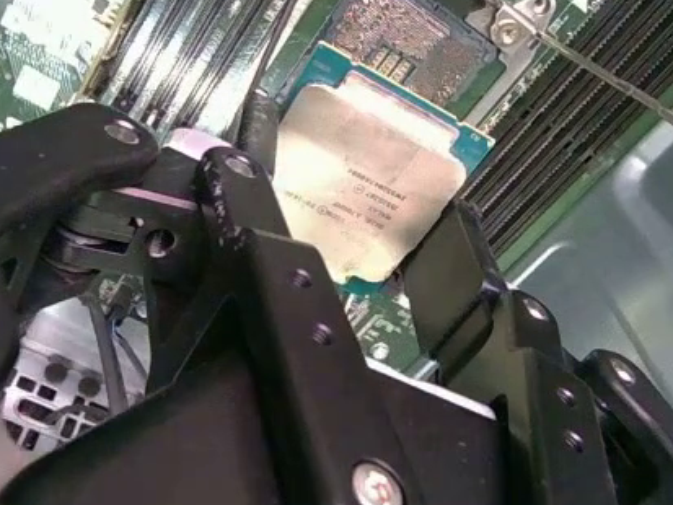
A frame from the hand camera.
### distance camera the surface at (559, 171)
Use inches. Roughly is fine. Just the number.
9

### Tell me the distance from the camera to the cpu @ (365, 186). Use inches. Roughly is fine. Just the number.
6

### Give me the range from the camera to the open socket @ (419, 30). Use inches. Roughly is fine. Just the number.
8

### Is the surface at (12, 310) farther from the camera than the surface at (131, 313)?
No.

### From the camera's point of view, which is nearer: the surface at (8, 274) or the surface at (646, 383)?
surface at (8, 274)

